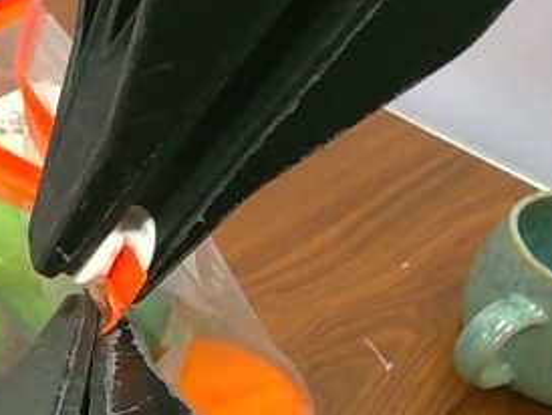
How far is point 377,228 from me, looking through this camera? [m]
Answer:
0.550m
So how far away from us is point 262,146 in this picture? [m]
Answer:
0.123m
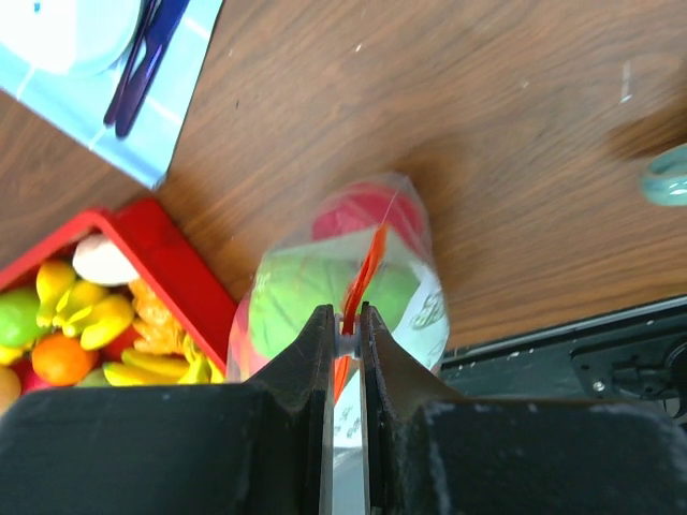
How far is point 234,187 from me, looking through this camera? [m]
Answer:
0.401m
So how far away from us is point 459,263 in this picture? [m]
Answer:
0.373m
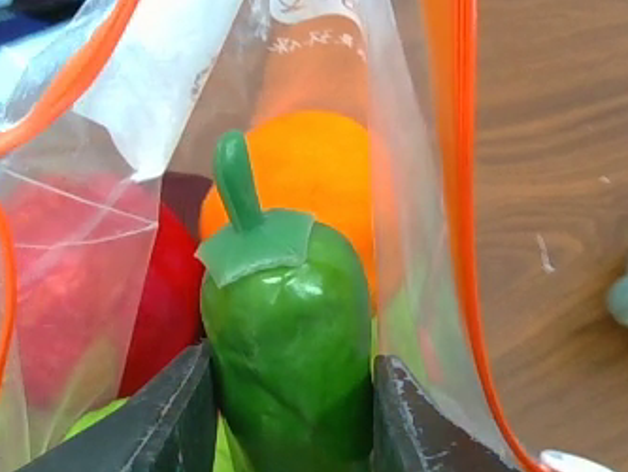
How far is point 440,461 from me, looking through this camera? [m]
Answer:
0.092m
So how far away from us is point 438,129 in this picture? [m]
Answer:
0.120m
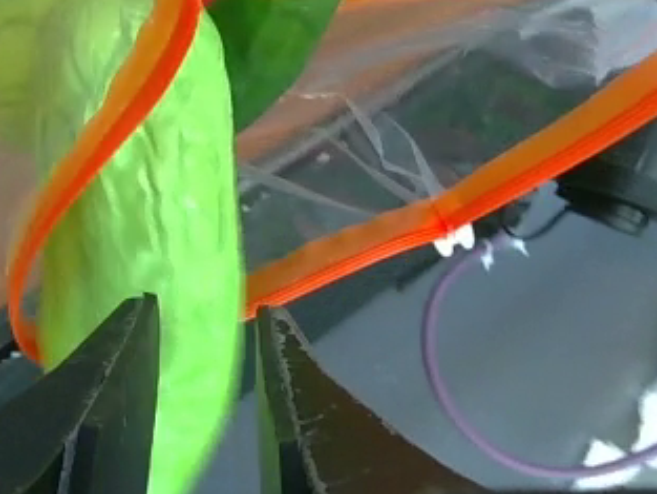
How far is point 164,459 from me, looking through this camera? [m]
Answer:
0.178m
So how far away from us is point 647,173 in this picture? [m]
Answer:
0.436m
